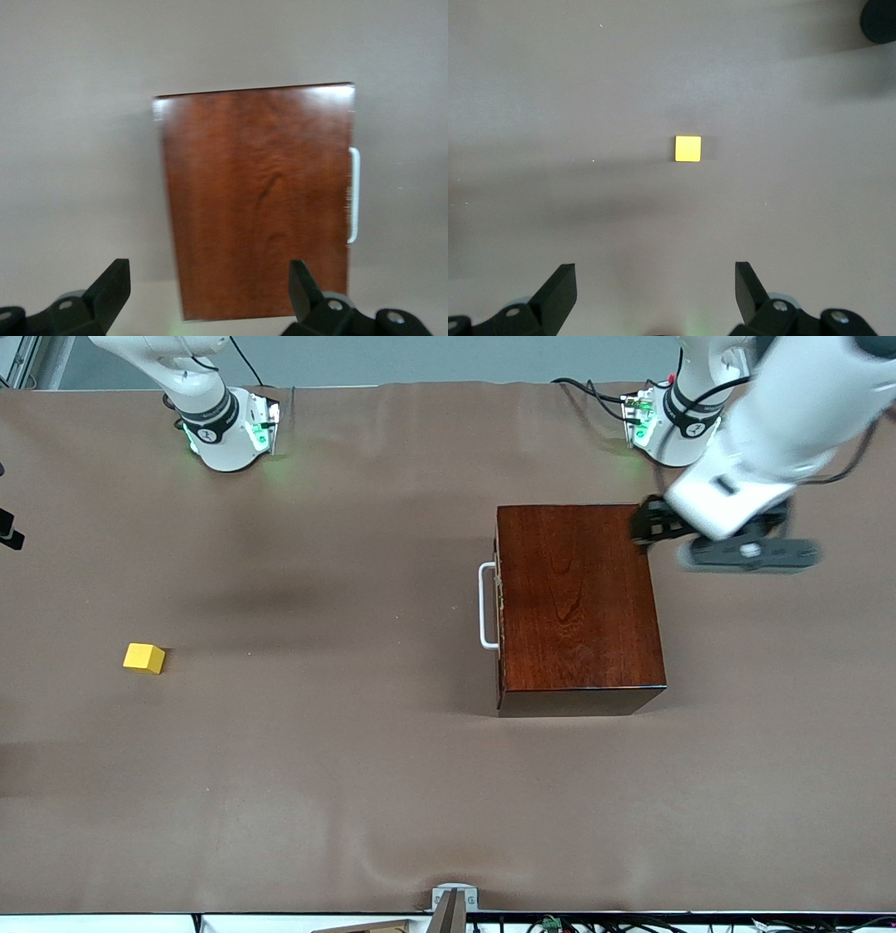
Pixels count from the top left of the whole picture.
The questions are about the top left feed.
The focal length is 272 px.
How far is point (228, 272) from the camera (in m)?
0.404
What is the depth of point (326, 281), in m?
0.406
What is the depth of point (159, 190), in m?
0.601
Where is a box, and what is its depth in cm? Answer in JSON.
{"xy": [259, 203], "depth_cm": 38.2}
